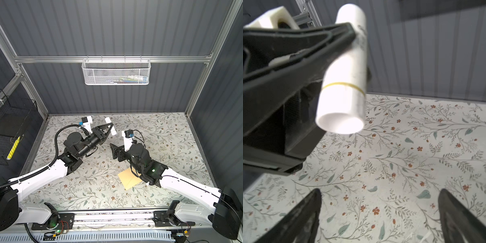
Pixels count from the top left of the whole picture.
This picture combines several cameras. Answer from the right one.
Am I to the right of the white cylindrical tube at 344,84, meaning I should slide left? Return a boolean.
True
